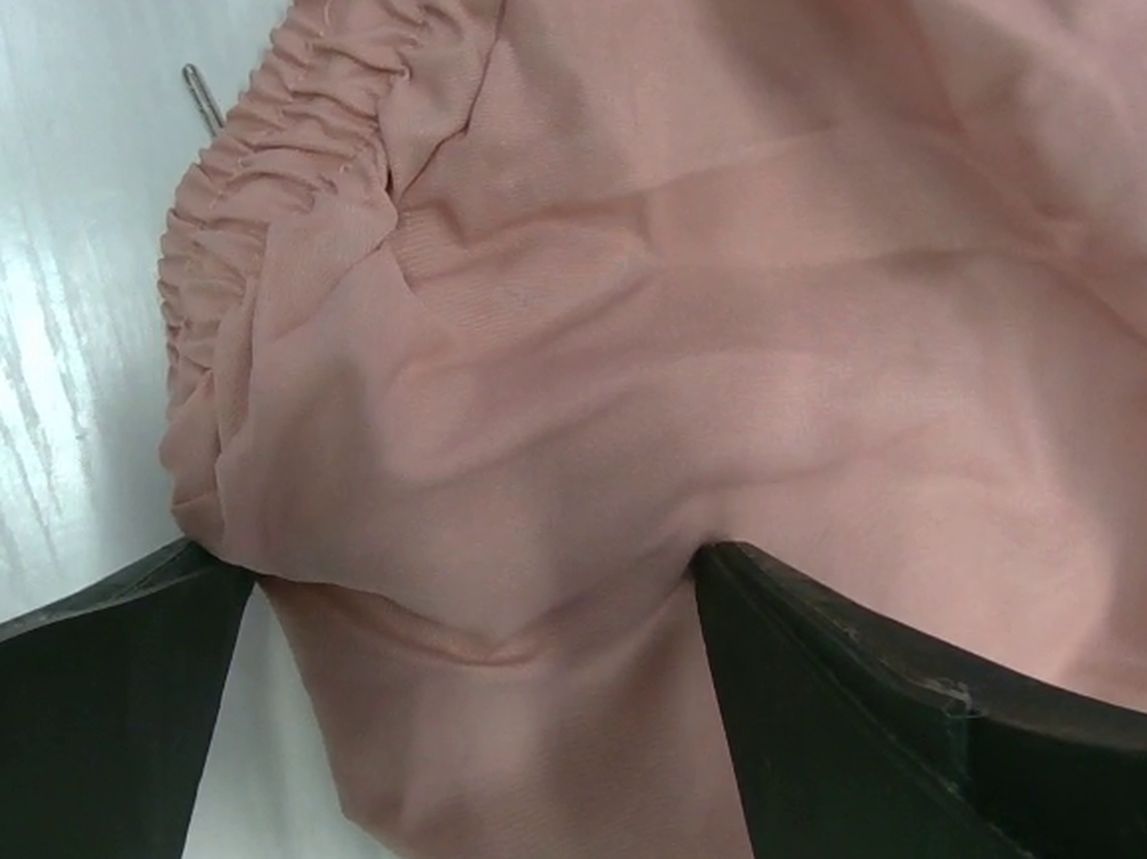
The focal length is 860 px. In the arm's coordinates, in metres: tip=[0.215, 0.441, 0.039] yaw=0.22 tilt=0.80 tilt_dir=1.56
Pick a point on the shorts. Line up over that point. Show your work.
Shorts: at (760, 333)
Spot straight below the gripper: (468, 552)
Offset right in the picture: about 0.047 m
Offset up in the picture: about 0.038 m
Picture right, in the arm's axes = (cos(yaw), sin(yaw)) = (cos(0.22), sin(0.22)) = (0.976, 0.218)
Picture up, in the arm's axes = (-sin(yaw), cos(yaw)) = (-0.218, 0.976)
Move = offset right * picture right + offset up * picture up = 0.047 * (0.976, 0.218) + 0.038 * (-0.218, 0.976) = (0.038, 0.047) m
Goal = tip + move = (0.215, 0.441) + (0.038, 0.047) = (0.253, 0.488) m
Length of the move = sqrt(0.038^2 + 0.047^2) = 0.060 m
Lined up before the move (within 0.02 m)? 0.060 >= 0.02, so no
